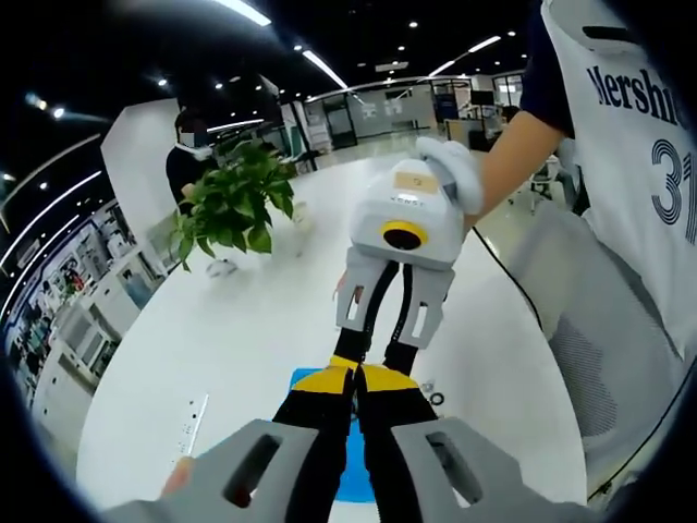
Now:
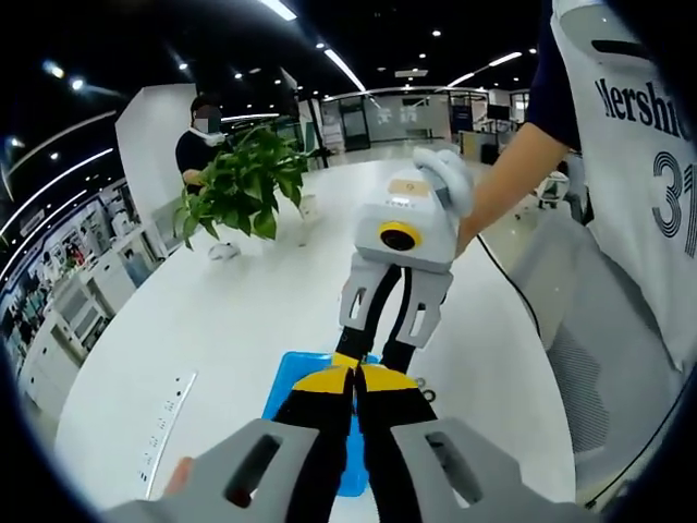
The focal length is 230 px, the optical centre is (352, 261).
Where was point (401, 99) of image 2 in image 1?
[384, 93]
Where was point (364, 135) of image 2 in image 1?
[350, 132]
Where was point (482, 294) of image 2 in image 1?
[482, 290]
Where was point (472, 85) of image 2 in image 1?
[453, 73]
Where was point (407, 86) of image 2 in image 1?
[389, 79]
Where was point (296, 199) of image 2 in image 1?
[288, 210]
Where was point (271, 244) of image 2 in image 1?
[268, 258]
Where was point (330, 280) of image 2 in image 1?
[330, 289]
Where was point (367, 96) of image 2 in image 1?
[350, 93]
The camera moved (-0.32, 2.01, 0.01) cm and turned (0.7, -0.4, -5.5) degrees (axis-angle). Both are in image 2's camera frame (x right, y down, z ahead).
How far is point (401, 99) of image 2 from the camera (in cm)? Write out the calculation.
In image 1: (384, 93)
Lens distortion: too large to triangulate
Depth by eye ≈ 492.7 cm
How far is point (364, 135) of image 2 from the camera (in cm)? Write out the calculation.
In image 1: (350, 132)
Lens distortion: too large to triangulate
Depth by eye ≈ 569.2 cm
